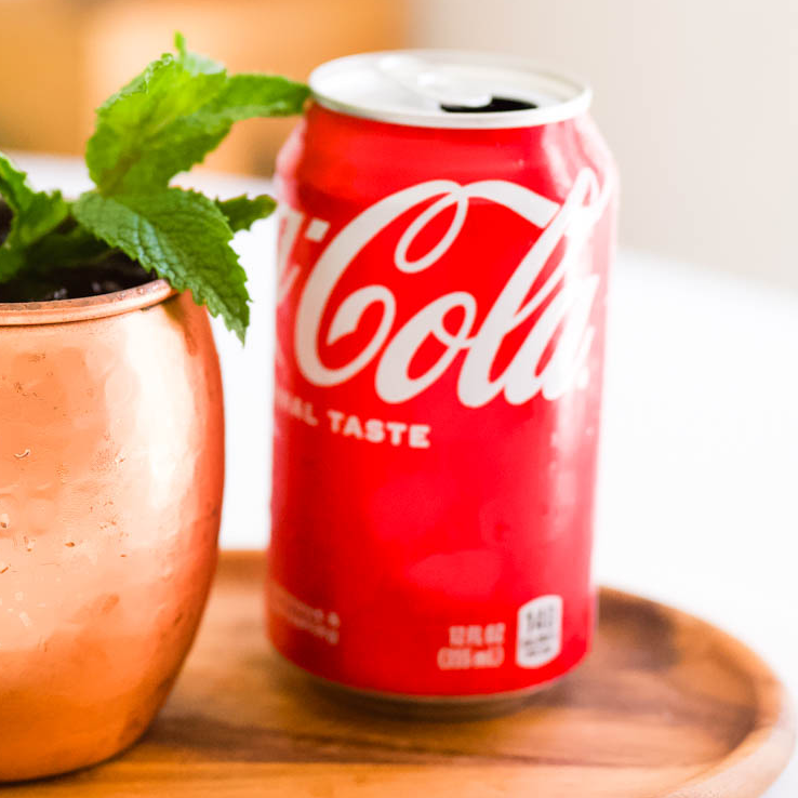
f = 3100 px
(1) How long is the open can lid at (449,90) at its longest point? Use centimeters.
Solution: My estimate is 5.5 centimeters.
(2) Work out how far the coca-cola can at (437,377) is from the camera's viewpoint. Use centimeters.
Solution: It's about 59.0 centimeters away.
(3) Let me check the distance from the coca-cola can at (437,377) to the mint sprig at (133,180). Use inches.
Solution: That's roughly 2.7 inches.
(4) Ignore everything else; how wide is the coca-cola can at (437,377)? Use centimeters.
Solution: Probably around 6.2 centimeters.
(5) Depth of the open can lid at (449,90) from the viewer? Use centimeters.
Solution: 61.7 centimeters, roughly.
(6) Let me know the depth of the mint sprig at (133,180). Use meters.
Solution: Depth: 0.591 meters.
